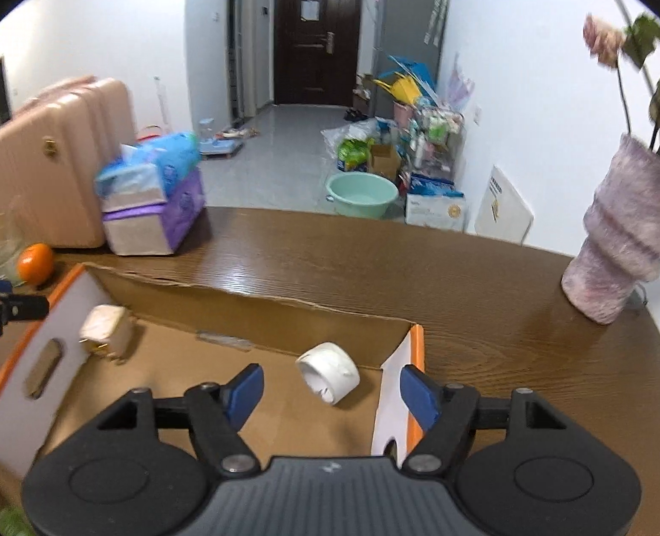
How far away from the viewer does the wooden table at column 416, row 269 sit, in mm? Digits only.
369
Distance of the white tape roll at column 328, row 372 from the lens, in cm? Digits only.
21.1
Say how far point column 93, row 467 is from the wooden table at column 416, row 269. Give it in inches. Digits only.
14.3
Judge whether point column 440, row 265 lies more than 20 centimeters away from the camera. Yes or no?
yes
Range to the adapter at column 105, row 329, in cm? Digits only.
24.0
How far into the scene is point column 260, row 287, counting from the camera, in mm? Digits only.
338
